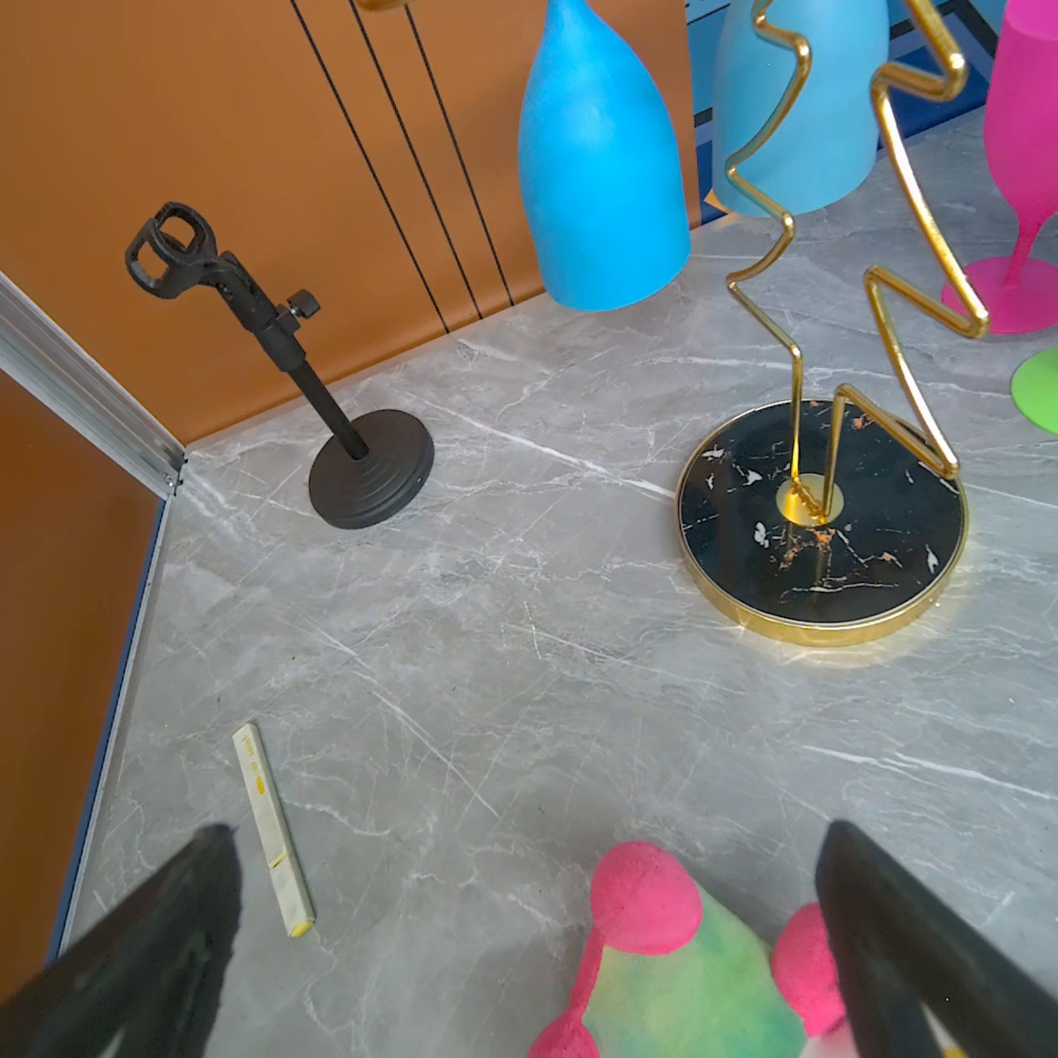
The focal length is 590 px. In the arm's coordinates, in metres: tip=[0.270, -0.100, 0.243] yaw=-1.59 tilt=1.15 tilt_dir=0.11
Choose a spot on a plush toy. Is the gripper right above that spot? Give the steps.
Plush toy: at (683, 989)
Where the gripper would land: (648, 950)
Offset right in the picture ≈ 0.010 m
Offset up in the picture ≈ -0.011 m
Picture right, in the arm's axes = (cos(yaw), sin(yaw)) = (cos(-1.59), sin(-1.59)) = (-0.019, -1.000)
Picture up, in the arm's axes = (-sin(yaw), cos(yaw)) = (1.000, -0.019)
Move = offset right · picture right + offset up · picture up = 0.010 · (-0.019, -1.000) + (-0.011) · (1.000, -0.019) = (-0.011, -0.010) m
Target = tip + move = (0.270, -0.100) + (-0.011, -0.010) = (0.259, -0.110) m
Length of the move = √((-0.011)² + (-0.010)²) = 0.015 m
Lined up (within 0.02 m)? 0.015 < 0.02, so yes
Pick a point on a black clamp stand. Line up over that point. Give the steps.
Black clamp stand: at (371, 468)
Where the gripper would land: (648, 950)
Offset right in the picture ≈ -0.186 m
Offset up in the picture ≈ 0.312 m
Picture right, in the arm's axes = (cos(yaw), sin(yaw)) = (cos(-1.59), sin(-1.59)) = (-0.019, -1.000)
Picture up, in the arm's axes = (-sin(yaw), cos(yaw)) = (1.000, -0.019)
Move = offset right · picture right + offset up · picture up = -0.186 · (-0.019, -1.000) + 0.312 · (1.000, -0.019) = (0.316, 0.180) m
Target = tip + move = (0.270, -0.100) + (0.316, 0.180) = (0.586, 0.080) m
Length of the move = √(0.316² + 0.180²) = 0.364 m
Already lined up (within 0.02 m)? 0.364 ≥ 0.02, so no
